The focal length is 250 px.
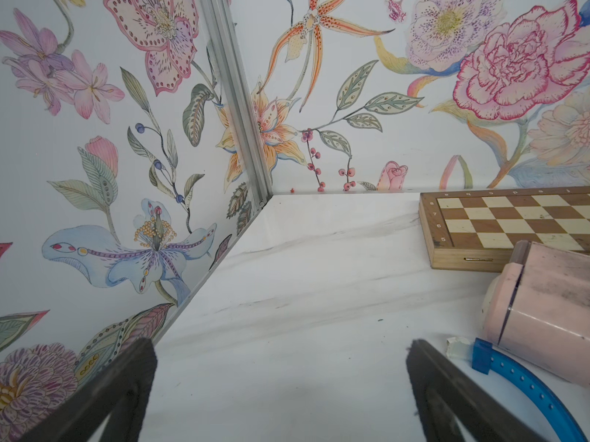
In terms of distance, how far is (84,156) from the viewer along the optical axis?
26.8cm

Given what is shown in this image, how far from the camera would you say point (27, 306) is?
231 mm

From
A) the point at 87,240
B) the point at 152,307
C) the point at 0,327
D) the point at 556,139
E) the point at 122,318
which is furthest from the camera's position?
the point at 556,139

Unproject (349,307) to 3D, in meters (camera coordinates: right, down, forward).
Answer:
(0.057, 0.085, 0.263)

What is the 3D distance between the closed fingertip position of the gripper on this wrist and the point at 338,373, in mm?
143

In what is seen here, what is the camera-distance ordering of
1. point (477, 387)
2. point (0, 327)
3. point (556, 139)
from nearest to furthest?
point (477, 387) < point (0, 327) < point (556, 139)

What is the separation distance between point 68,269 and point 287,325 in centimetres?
23.8

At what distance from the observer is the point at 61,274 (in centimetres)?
25.3

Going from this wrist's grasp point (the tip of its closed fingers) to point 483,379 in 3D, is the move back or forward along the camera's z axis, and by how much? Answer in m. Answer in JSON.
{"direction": "forward", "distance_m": 0.091}

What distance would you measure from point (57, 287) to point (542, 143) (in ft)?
2.175

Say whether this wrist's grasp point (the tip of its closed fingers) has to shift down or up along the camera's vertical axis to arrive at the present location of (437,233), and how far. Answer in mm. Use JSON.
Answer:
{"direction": "up", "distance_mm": 35}

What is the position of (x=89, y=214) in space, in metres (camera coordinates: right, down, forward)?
(-0.232, -0.007, 0.275)

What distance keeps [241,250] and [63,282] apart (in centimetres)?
20.8

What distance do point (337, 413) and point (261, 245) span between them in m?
0.239

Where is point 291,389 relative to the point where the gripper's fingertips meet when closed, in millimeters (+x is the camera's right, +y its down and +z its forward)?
(-1, 83, 113)

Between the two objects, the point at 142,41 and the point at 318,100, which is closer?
the point at 142,41

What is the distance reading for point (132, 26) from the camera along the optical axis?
310 millimetres

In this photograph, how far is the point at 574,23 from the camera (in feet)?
1.050

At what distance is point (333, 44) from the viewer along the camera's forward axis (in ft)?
1.361

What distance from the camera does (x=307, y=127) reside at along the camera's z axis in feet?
1.633

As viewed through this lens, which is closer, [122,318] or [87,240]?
[87,240]

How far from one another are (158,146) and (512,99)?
20.73 inches

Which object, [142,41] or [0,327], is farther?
[142,41]

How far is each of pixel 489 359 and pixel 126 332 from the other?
1.258ft

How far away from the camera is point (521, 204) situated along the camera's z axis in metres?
0.300

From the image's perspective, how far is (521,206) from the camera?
0.980 ft

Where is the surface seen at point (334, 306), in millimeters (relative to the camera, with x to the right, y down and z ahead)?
(42, 86, 268)
